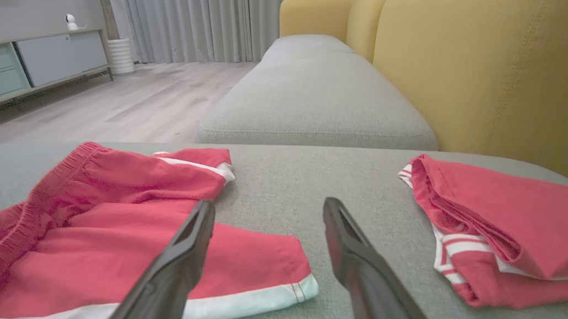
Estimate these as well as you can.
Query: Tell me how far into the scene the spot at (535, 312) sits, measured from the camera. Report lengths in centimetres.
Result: 18.1 cm.
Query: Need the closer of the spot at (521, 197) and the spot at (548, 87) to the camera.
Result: The spot at (521, 197).
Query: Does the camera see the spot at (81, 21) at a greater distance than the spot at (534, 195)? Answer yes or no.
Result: Yes.
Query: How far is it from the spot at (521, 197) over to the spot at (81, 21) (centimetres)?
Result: 360.0 cm.
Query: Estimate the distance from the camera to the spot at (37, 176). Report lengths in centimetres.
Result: 33.5 cm.
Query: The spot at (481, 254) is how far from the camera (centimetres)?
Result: 19.8 cm.
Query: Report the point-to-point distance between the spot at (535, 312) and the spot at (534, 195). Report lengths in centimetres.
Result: 11.5 cm.
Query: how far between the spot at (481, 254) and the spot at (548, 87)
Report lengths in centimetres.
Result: 43.4 cm.
